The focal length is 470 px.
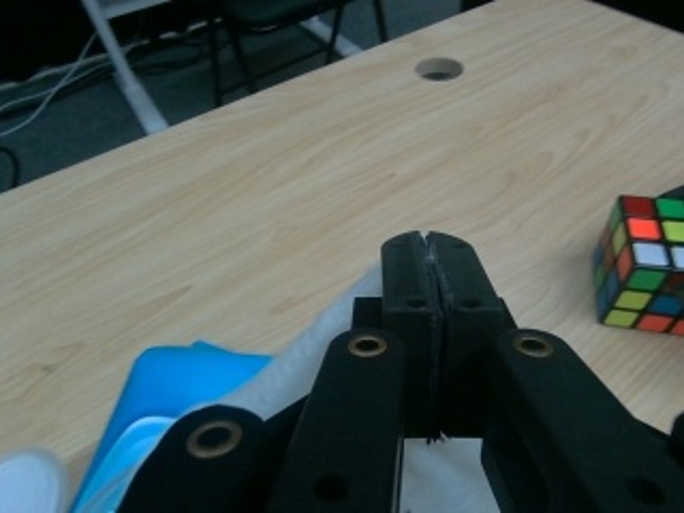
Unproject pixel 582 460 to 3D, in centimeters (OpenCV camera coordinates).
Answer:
(2.6, 2.2, 4.8)

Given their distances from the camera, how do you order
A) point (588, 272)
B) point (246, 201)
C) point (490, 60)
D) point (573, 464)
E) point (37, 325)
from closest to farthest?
1. point (573, 464)
2. point (588, 272)
3. point (37, 325)
4. point (246, 201)
5. point (490, 60)

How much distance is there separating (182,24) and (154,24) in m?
0.10

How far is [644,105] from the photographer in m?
0.40

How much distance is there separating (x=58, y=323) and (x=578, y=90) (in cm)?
46.8

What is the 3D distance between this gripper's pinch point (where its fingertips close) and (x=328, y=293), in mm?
195

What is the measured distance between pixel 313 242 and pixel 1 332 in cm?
20.8

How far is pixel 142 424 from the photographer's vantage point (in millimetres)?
188

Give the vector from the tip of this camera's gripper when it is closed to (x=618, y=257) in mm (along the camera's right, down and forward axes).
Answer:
(136, -7, 135)

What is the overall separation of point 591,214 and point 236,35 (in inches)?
38.50

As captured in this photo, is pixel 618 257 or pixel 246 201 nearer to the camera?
pixel 618 257

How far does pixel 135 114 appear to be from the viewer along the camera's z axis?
5.364ft

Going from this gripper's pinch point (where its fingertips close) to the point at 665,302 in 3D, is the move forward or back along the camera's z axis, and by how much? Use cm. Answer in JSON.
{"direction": "forward", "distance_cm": 12.5}

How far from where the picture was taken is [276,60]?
5.753 feet

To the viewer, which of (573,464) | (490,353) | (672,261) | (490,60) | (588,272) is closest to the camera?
(573,464)

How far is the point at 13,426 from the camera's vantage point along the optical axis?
27.1 centimetres

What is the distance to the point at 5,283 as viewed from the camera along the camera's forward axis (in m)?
0.34

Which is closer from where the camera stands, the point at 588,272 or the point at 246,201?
the point at 588,272

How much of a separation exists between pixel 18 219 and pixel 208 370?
28.4 cm

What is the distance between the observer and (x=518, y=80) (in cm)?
44.8

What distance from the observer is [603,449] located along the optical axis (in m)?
0.05

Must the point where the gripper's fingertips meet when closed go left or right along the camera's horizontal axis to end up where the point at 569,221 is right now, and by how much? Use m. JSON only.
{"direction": "right", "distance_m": 0.145}

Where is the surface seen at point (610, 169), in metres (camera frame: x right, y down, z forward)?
(0.213, -0.069, 0.350)

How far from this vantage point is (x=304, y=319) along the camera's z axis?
29.4 cm

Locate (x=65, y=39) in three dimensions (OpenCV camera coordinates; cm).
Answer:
(-103.9, -81.9, 183.3)

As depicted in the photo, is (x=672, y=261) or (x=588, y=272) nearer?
(x=672, y=261)

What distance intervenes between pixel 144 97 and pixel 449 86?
1488mm
